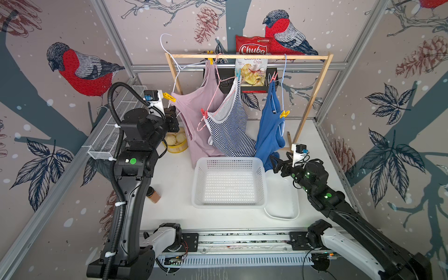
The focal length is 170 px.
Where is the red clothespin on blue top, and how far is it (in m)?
(274, 77), 0.799 m
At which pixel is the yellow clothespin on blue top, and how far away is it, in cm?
(284, 114), 63.6 cm
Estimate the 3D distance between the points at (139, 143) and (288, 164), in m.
0.525
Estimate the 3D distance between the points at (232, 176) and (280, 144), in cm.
33.4
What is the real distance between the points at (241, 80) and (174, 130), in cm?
45.7
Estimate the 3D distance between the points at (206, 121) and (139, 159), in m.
0.336
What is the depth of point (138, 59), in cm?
92.4
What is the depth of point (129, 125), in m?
0.398
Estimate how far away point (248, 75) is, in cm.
89.2
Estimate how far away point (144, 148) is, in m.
0.445
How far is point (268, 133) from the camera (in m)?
0.785
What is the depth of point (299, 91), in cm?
114.3
